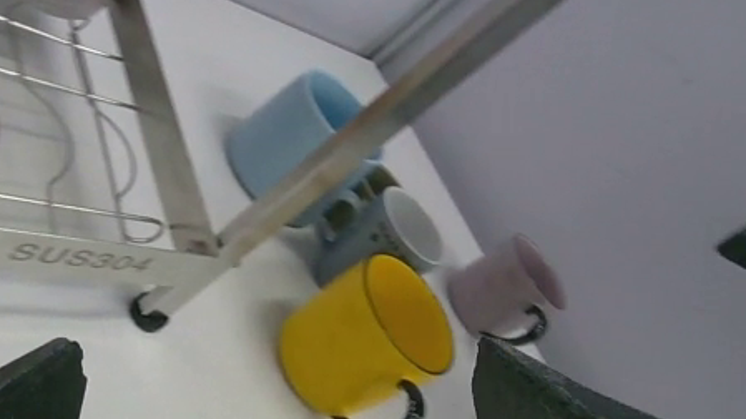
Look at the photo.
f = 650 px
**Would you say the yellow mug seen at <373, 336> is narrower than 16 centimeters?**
Yep.

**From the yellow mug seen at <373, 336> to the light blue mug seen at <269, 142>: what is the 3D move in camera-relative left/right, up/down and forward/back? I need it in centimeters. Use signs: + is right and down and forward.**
-6.2, -13.6, 10.9

